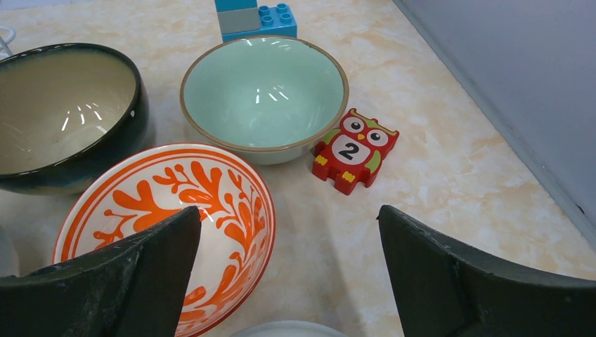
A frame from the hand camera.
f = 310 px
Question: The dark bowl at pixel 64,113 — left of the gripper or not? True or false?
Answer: true

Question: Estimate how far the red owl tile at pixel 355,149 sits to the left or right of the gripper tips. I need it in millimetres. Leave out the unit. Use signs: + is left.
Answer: -50

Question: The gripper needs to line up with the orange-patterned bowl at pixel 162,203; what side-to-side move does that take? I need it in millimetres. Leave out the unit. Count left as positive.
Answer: 88

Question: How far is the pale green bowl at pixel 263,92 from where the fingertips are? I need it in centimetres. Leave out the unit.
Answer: 13.9

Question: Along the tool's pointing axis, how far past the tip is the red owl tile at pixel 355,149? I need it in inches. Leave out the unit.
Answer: 3.5

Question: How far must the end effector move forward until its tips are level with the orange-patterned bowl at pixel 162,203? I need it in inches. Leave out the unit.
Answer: 1.4

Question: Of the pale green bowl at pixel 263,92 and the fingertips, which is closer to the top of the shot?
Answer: the pale green bowl at pixel 263,92

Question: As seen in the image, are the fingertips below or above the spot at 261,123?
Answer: below

